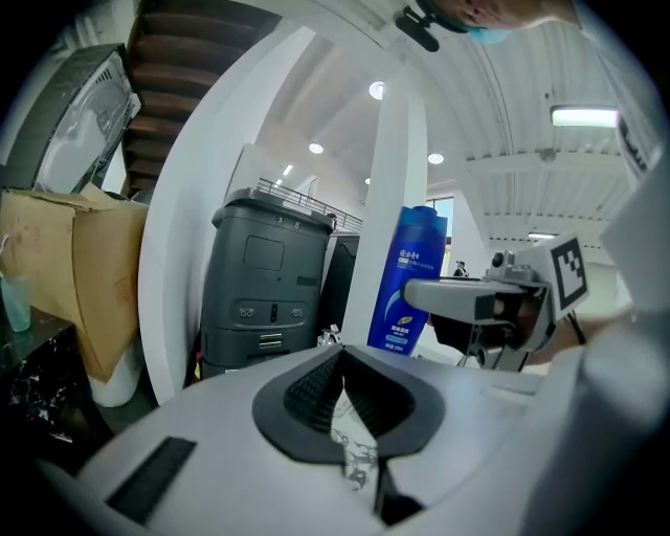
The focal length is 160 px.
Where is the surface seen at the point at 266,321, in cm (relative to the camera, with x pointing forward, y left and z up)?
(62.9, 30.8, -23.9)

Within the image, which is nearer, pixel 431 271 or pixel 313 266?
pixel 431 271

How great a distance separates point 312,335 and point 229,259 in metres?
0.55

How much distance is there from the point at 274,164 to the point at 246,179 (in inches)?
180.75

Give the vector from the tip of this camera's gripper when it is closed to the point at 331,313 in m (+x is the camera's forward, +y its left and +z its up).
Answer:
(0.930, 0.052, -0.263)

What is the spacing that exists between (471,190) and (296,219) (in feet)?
9.39

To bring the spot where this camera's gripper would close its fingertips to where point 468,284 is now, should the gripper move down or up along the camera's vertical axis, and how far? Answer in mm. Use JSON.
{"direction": "up", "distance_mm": 39}

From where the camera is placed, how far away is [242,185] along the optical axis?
1345mm

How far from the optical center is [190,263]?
2.040 ft

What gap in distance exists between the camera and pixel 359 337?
69.9 cm

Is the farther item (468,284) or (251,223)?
(251,223)

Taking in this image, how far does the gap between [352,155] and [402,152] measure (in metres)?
5.75

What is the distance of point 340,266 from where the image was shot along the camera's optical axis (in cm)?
106.6

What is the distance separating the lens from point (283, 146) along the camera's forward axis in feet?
15.01

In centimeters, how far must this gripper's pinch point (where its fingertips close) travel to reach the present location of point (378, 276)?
58.8

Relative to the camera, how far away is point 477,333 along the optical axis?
13.4cm

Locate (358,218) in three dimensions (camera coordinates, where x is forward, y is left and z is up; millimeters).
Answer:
(6949, -939, 2202)

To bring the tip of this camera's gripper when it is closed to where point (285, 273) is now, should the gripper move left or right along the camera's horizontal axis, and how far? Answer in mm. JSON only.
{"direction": "left", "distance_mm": 237}

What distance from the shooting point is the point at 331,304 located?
1.06m

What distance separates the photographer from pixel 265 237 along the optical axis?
602mm

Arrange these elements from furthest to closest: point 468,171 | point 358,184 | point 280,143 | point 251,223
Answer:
point 358,184 > point 280,143 > point 468,171 > point 251,223

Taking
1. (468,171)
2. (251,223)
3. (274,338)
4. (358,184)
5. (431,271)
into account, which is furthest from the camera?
(358,184)

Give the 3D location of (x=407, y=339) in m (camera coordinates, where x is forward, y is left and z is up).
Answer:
(0.138, -0.068, -0.071)

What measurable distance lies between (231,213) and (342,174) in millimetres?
6450

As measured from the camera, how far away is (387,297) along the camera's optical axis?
0.14m

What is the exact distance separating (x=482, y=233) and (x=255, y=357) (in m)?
4.99

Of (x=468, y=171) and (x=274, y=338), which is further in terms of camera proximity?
(x=468, y=171)
